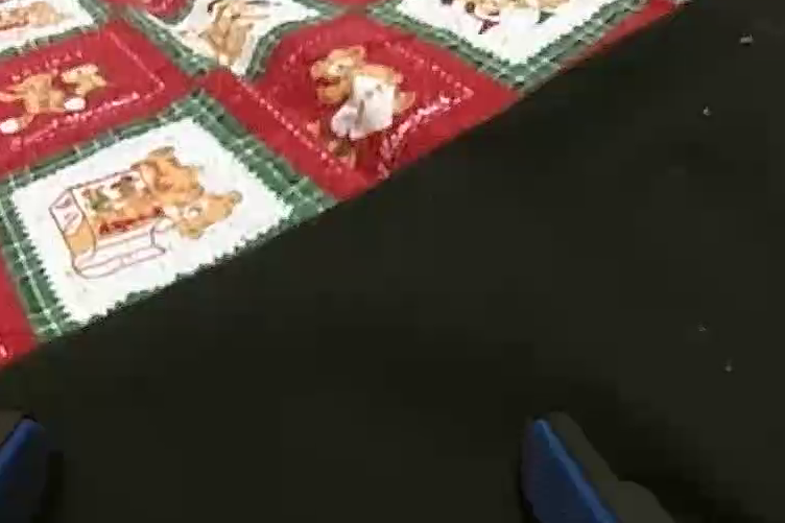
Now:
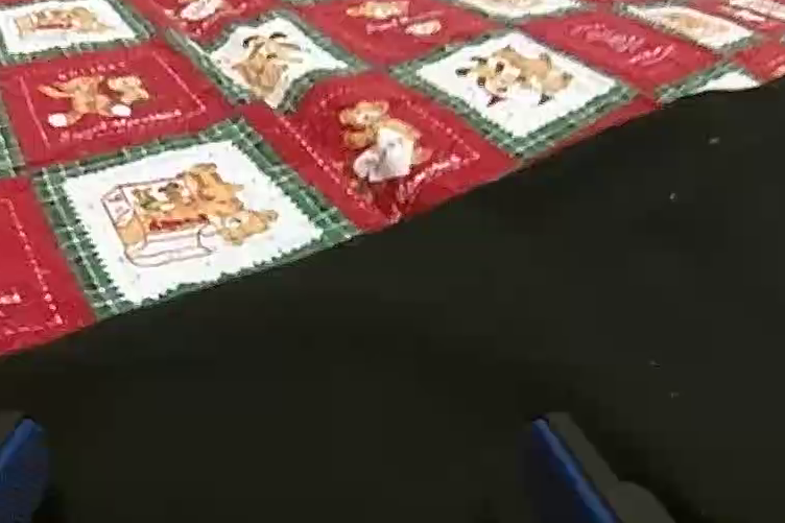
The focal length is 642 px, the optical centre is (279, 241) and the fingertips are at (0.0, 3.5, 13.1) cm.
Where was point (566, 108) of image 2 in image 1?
[569, 23]
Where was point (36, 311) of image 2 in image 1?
out of view
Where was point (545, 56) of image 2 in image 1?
out of view
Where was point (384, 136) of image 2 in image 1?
[361, 85]
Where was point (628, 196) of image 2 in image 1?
[641, 123]
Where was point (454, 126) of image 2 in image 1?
[441, 62]
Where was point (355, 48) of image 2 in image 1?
out of view
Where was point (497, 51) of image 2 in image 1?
out of view
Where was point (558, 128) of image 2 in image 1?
[563, 48]
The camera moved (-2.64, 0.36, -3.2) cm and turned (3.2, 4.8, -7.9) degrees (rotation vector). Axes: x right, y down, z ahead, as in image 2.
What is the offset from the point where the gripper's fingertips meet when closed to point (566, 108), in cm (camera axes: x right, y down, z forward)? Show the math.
Match in image 1: (569, 23)
Lens distortion: too large to triangulate
Estimated depth ≈ 26.0 cm
Right of the camera ≈ 12.7 cm
Down from the camera ≈ -5.9 cm
From the fingertips = (right, down, depth) - fingertips = (12.7, -5.9, 26.0) - (0.0, 3.5, 13.1) = (12.7, -9.4, 12.9) cm
Between the fingers? no
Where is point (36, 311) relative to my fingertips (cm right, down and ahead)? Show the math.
Match in image 1: out of view, so can't triangulate
Estimated depth ≈ 18.7 cm
Right of the camera ≈ -7.5 cm
Down from the camera ≈ 2.1 cm
From the fingertips = (right, down, depth) - fingertips = (-7.5, 2.1, 18.7) - (0.0, 3.5, 13.1) = (-7.5, -1.4, 5.6) cm
Between the fingers? no
